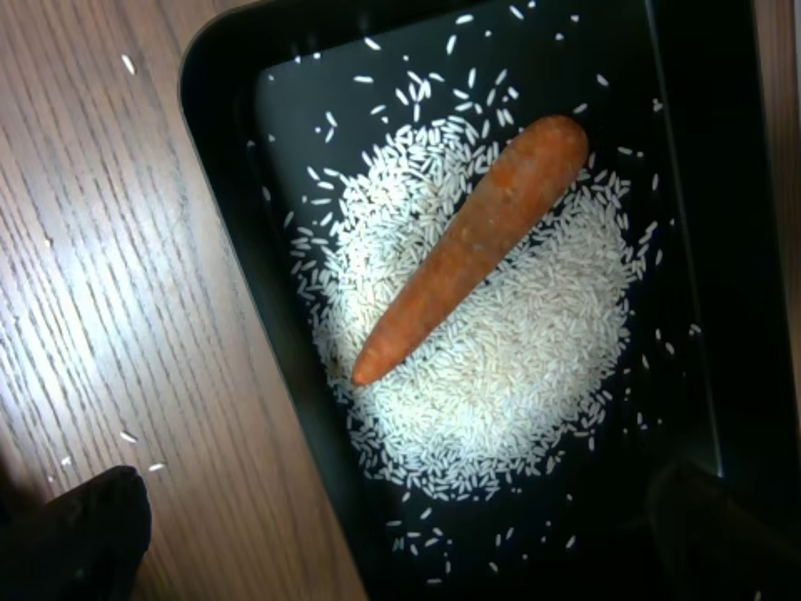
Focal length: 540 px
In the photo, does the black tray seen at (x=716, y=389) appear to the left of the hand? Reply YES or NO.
NO
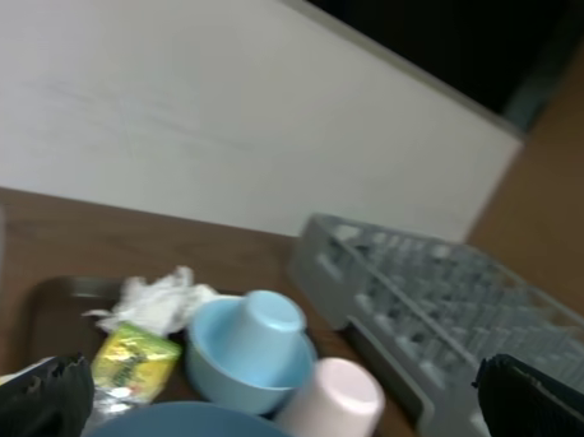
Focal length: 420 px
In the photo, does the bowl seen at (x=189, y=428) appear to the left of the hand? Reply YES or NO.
YES
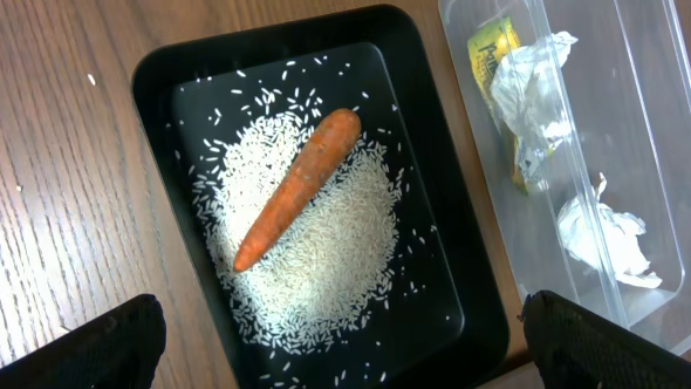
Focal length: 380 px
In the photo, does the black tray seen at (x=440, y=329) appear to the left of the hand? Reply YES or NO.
NO
